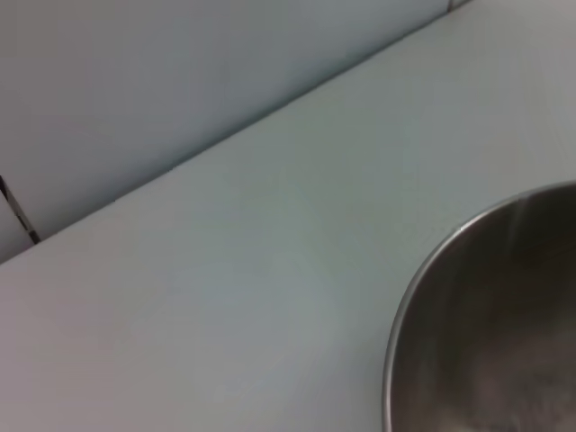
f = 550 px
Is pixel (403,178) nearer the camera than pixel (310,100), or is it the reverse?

Pixel (403,178) is the nearer one.

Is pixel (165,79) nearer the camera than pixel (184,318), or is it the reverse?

Pixel (184,318) is the nearer one.

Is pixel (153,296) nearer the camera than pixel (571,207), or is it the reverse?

Pixel (571,207) is the nearer one.

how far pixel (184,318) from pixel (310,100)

It's about 20.6 cm.

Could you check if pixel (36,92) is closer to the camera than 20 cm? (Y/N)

N

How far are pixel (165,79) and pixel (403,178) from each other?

That's roughly 17.0 cm.

